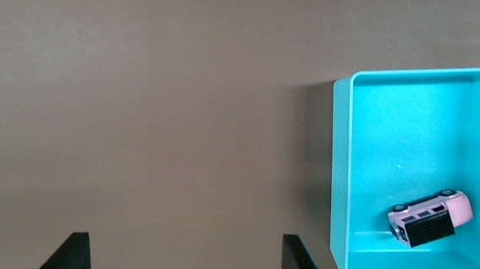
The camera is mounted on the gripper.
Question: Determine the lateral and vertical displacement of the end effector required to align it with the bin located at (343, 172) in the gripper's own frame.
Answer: 19.8 cm right / 4.3 cm down

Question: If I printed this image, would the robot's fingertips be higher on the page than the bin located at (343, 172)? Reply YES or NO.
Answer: NO

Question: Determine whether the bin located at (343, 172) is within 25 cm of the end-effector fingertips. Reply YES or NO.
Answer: NO

